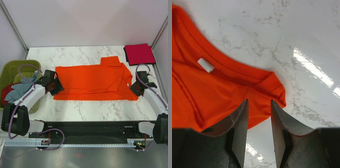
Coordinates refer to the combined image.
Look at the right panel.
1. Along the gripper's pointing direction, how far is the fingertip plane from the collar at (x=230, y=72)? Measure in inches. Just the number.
3.0
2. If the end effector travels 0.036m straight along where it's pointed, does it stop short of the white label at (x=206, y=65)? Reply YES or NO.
YES.
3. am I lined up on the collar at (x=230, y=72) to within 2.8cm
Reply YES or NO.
NO.
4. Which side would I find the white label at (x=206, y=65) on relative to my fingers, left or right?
left
